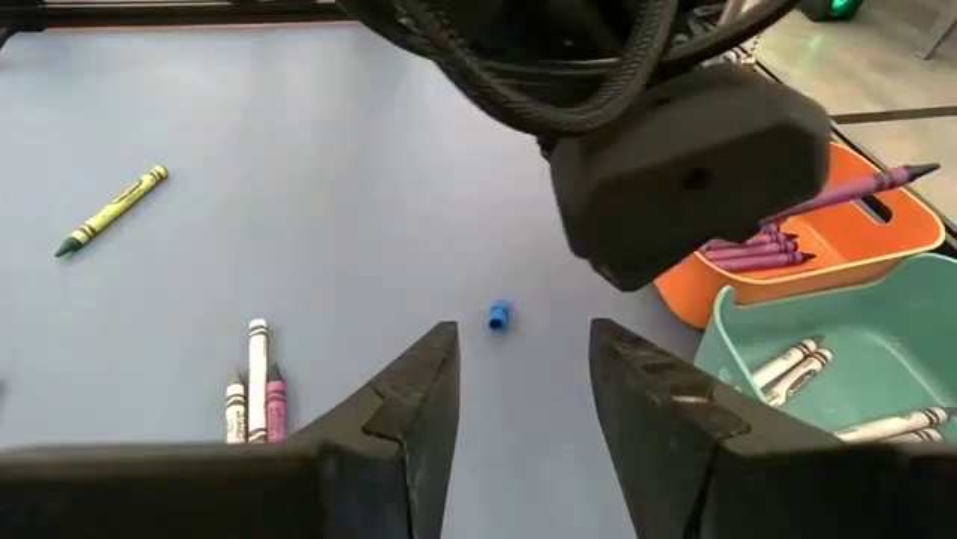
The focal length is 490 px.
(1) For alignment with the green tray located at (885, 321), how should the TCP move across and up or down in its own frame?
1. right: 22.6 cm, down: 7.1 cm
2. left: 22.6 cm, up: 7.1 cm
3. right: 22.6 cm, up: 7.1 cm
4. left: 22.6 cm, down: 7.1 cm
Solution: 1. right: 22.6 cm, down: 7.1 cm
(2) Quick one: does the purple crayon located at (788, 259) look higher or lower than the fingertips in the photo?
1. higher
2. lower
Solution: 1. higher
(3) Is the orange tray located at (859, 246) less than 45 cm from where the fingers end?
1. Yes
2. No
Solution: 1. Yes
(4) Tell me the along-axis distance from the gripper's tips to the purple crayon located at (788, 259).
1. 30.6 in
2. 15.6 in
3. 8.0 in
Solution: 3. 8.0 in
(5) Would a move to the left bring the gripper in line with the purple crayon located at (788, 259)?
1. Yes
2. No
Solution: 2. No
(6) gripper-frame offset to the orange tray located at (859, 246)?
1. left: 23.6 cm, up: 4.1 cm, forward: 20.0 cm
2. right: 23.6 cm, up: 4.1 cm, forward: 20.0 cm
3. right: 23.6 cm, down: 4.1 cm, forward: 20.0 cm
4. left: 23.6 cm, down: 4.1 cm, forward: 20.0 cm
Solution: 3. right: 23.6 cm, down: 4.1 cm, forward: 20.0 cm
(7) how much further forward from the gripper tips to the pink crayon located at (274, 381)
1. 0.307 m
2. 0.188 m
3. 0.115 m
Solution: 3. 0.115 m
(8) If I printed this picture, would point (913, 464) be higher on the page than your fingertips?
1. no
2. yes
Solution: 1. no
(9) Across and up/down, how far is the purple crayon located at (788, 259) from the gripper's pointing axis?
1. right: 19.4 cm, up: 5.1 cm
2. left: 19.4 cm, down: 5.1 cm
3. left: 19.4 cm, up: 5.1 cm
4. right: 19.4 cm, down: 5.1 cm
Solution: 4. right: 19.4 cm, down: 5.1 cm
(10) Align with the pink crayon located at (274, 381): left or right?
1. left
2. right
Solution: 1. left
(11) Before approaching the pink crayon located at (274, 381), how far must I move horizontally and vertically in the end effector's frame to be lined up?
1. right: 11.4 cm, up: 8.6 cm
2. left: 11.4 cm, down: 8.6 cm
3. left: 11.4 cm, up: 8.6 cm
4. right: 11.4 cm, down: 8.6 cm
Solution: 2. left: 11.4 cm, down: 8.6 cm
